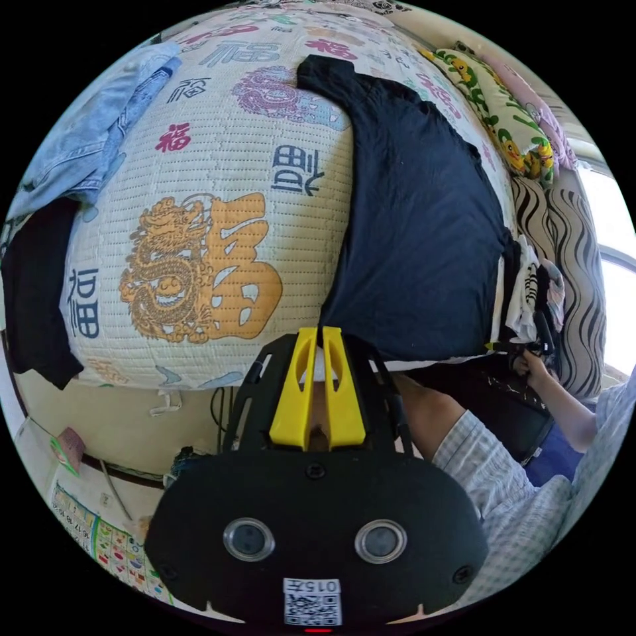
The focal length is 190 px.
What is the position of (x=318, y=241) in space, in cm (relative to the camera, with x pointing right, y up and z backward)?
(-0.3, 10.0, -21.4)

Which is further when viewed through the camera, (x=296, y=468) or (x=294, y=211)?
(x=294, y=211)

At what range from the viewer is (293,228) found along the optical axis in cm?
20.0

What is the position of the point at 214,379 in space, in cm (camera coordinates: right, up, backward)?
(-13.9, -7.3, -21.7)

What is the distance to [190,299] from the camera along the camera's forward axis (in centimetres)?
18.1

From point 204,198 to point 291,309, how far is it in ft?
0.558

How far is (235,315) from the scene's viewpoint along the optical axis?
20.2cm

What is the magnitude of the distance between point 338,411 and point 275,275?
17.5 cm

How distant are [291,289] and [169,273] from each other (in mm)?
146

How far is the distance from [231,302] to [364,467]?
0.202 metres

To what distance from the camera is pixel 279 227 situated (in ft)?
0.640

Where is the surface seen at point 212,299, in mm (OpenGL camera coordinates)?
(-121, 27, -190)

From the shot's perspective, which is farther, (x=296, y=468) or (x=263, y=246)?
(x=263, y=246)

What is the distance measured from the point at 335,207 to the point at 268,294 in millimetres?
139

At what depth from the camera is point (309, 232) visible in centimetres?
20.8

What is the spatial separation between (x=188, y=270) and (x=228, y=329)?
8.3 centimetres

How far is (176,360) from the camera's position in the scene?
7.54 inches

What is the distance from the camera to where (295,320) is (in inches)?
8.93

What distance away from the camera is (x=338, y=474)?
44mm

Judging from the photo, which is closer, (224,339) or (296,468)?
(296,468)

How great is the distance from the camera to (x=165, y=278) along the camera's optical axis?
164 mm
